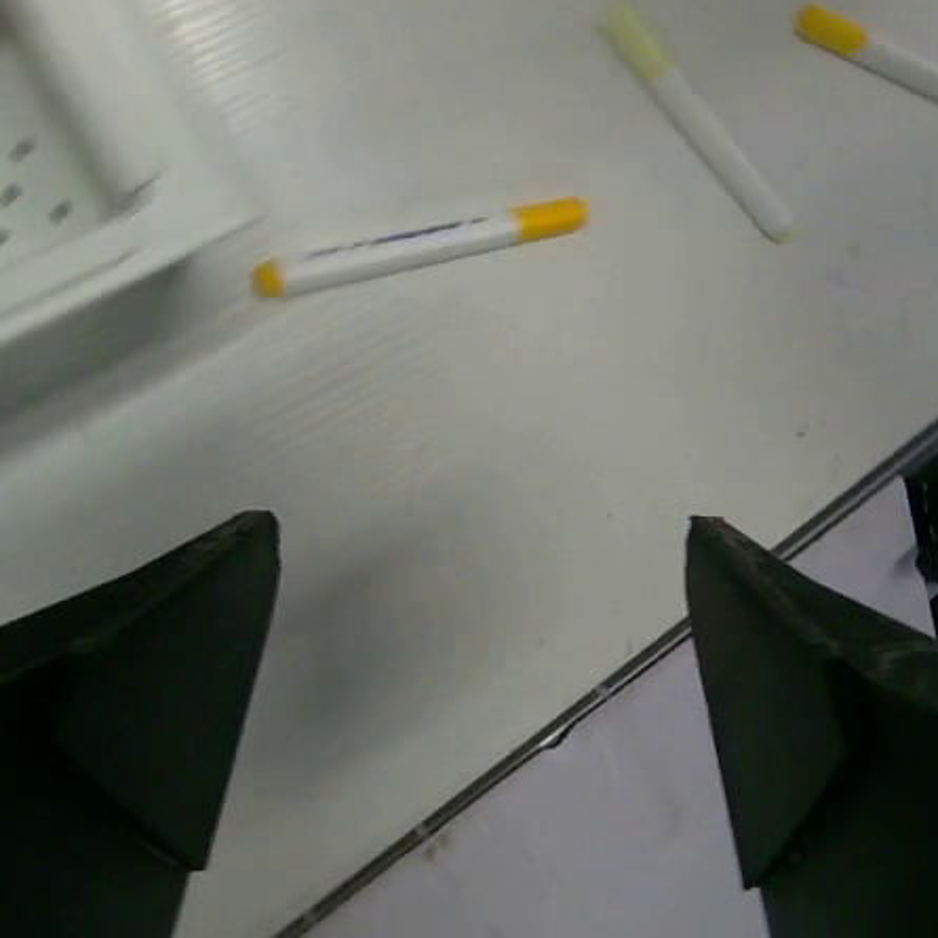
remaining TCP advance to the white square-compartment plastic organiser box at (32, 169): 0.111 m
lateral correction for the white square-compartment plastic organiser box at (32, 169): left
